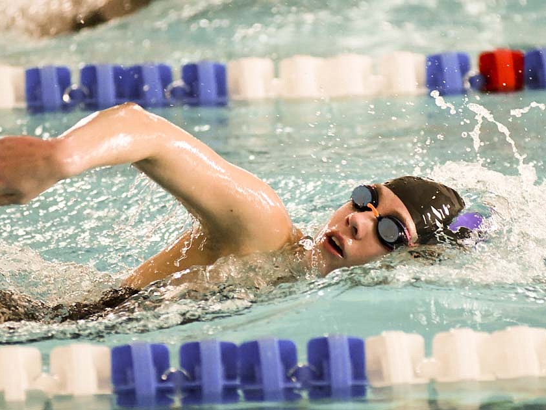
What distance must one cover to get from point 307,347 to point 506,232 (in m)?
1.50

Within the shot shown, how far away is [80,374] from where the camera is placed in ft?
14.4

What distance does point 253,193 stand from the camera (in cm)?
438

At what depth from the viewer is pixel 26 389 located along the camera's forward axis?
440 cm

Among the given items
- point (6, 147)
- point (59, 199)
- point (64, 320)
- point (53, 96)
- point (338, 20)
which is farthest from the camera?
point (338, 20)

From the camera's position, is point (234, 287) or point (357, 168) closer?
point (234, 287)

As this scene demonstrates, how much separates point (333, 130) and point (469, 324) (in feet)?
12.0

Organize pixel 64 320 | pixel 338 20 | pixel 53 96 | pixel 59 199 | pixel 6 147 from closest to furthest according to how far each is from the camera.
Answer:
1. pixel 6 147
2. pixel 64 320
3. pixel 59 199
4. pixel 53 96
5. pixel 338 20

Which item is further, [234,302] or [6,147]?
[234,302]

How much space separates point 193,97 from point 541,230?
3603 mm

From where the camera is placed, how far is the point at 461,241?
17.4 ft

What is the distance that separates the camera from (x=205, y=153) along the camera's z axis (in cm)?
408

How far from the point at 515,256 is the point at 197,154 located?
1.86 metres

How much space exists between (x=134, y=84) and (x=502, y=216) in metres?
3.47

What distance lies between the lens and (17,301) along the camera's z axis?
490cm

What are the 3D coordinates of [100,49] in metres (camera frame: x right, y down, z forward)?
(-1.06, -0.96, 11.46)

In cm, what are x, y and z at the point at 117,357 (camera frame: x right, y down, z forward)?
(-37, 36, 443)

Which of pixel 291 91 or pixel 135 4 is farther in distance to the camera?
pixel 135 4

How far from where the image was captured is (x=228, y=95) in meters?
9.49

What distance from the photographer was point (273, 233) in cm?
462

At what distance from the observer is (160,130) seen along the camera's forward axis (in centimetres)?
382

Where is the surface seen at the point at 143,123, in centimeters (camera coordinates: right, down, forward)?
(-26, -17, 375)

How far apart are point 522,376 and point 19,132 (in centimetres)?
440
